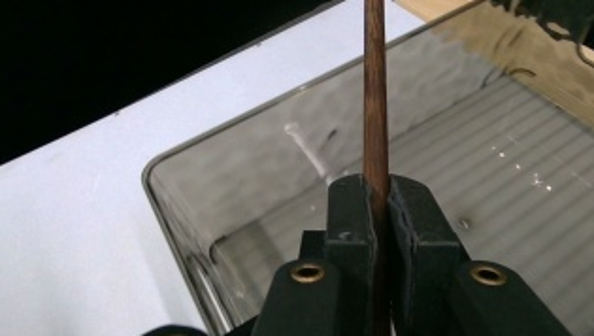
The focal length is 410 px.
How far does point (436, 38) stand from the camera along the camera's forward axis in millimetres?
228

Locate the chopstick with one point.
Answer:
(372, 65)

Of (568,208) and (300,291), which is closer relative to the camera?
(300,291)

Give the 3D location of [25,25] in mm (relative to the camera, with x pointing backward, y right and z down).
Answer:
(-348, -215, -113)

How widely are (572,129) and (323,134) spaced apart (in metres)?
0.161

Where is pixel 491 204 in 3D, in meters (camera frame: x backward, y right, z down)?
(-0.225, 0.111, 0.021)

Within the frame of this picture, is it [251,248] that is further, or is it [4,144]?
[4,144]

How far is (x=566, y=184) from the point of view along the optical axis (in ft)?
0.736

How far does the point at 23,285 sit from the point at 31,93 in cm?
18.8

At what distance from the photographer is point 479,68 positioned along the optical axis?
269 millimetres

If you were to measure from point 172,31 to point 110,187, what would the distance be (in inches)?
7.57

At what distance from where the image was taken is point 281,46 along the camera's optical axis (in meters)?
0.346

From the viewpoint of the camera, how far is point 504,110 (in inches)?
10.43

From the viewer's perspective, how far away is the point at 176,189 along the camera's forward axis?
19.9cm

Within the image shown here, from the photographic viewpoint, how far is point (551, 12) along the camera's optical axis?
0.812 ft

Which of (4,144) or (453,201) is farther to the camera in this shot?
(4,144)

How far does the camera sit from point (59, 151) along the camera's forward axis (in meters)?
0.310

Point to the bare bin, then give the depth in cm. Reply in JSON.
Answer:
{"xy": [246, 129], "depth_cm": 20.0}

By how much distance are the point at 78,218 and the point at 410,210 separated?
0.250 meters
